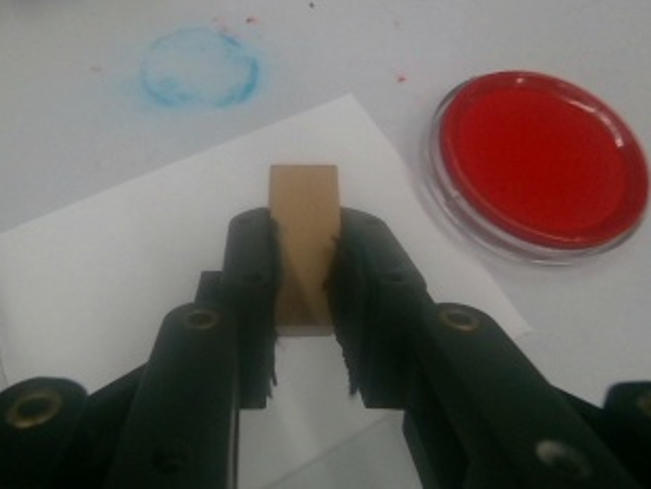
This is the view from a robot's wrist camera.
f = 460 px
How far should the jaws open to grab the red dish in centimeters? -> 8 centimetres.
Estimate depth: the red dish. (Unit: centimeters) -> 17 centimetres.
